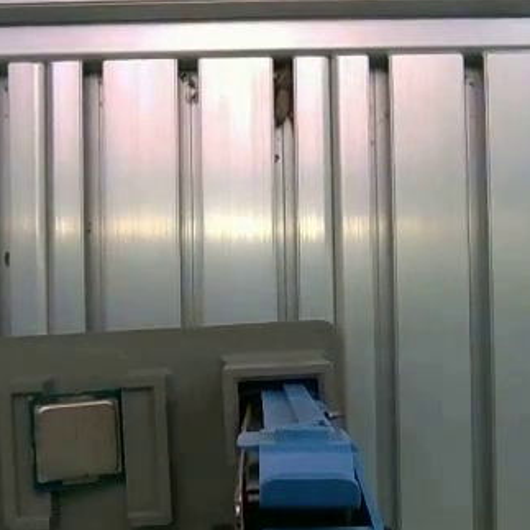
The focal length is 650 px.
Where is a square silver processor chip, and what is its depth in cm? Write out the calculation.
Position in the image: (79, 427)
Edge pixels: (35, 441), (119, 437)
Apparent size = sqrt((119 - 35)^2 + (441 - 437)^2) = 84 px
True size: about 3.2 cm
Depth = focal length * true size / apparent size = 650 * 3.2 / 84 = 24.8 cm
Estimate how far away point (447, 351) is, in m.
0.27
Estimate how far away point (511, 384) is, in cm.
27.1
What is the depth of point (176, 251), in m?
0.27
